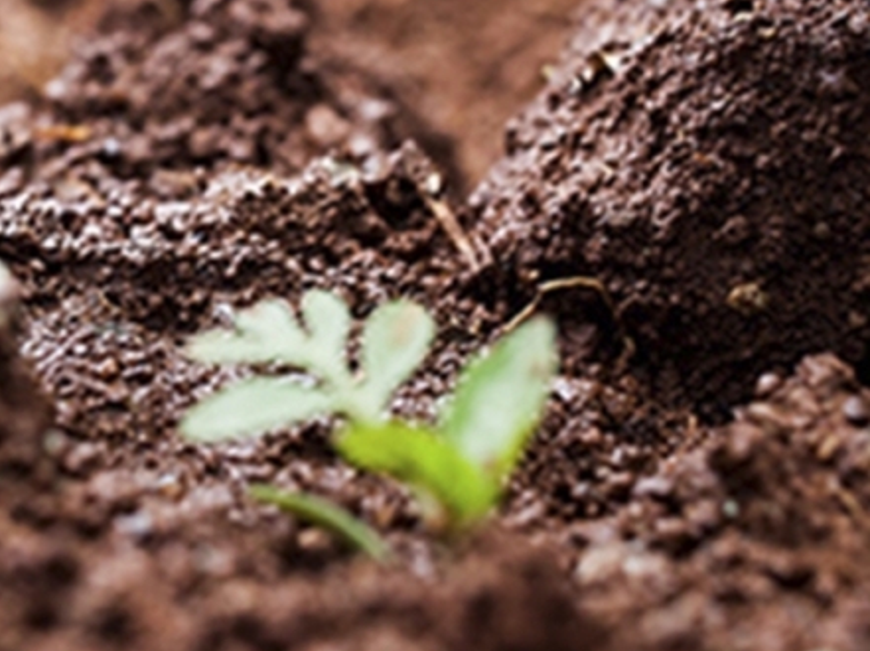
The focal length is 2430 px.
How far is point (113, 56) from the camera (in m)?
0.248
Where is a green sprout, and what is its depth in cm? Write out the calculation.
Pixel: (362, 399)
Endpoints: (188, 352), (531, 434)
Span in the image = √((531 - 188)² + (434 - 352)²) = 353 px
Actual span ≈ 2.3 cm
Distance = focal length × actual span / span in the image = 2430 × 2.3 / 353 = 15.8 cm
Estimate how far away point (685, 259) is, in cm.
18.7
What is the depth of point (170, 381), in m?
0.182
